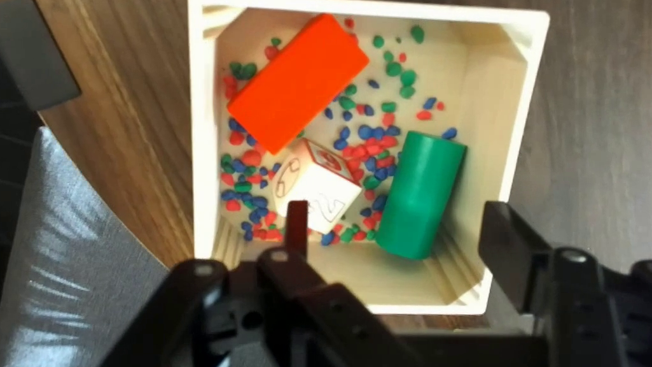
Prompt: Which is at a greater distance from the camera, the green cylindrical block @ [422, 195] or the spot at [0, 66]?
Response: the spot at [0, 66]

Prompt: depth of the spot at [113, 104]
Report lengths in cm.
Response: 22.8 cm

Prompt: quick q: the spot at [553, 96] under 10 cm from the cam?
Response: no

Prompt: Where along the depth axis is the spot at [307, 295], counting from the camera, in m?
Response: 0.099 m

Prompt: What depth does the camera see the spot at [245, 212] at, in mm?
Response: 254 mm

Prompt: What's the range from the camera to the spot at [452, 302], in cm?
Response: 22.0 cm

